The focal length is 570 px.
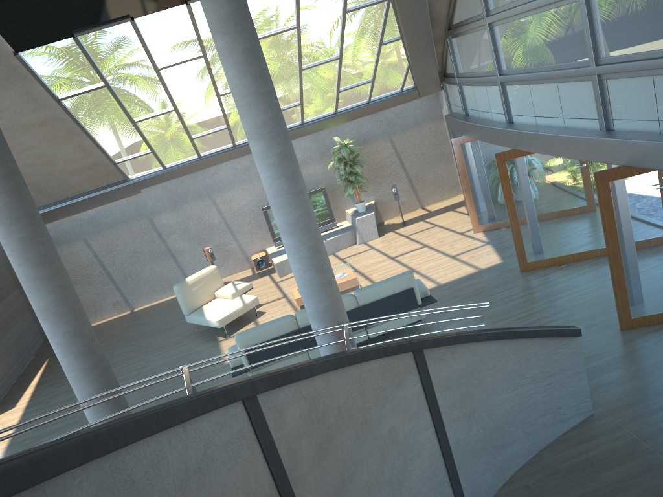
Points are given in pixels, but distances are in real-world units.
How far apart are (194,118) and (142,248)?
424 centimetres

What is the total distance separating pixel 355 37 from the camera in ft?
32.4

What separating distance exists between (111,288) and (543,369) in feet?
36.0

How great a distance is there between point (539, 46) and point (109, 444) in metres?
7.45

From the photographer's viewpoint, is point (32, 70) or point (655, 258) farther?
point (32, 70)

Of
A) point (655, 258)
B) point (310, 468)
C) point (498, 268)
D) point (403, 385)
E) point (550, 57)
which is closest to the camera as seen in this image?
point (310, 468)

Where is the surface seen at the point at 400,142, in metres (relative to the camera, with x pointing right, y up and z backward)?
(1.69, 2.61, -14.08)

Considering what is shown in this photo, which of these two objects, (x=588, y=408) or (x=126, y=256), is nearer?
(x=588, y=408)

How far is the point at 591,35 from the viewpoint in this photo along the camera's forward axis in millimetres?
6332

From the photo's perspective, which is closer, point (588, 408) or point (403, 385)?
point (403, 385)

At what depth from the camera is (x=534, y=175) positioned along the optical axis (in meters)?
8.67

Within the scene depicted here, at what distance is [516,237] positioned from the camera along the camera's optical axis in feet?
29.7

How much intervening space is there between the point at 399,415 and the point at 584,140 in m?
4.34

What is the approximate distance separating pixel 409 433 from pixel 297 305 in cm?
641

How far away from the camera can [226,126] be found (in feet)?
36.7

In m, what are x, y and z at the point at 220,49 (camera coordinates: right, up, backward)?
(-0.95, 1.71, -4.94)

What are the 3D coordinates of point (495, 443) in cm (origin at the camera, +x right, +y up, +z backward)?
(143, -170, -501)

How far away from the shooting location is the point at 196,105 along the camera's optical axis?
399 inches

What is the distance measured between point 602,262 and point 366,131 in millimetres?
6825

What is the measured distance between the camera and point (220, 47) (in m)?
4.93

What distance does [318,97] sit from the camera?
452 inches

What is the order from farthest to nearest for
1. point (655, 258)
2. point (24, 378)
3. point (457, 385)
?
point (24, 378) > point (655, 258) > point (457, 385)

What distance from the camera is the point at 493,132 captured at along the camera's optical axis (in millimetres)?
9158
